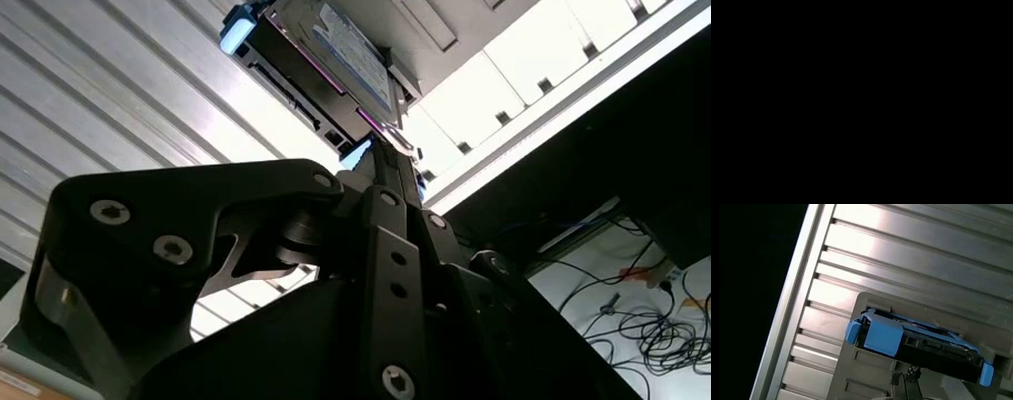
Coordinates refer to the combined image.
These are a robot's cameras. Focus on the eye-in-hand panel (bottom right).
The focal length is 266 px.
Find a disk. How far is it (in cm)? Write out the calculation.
Location: (918, 346)
Opposite edges: (850, 322), (992, 368)
Size in the image = √((992 - 850)² + (368 - 322)²) = 149 px
True size ≈ 11.3 cm
Distance = focal length · true size / size in the image = 266 · 11.3 / 149 = 20.2 cm
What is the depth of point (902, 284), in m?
0.36
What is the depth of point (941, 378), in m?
0.35
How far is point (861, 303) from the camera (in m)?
0.35
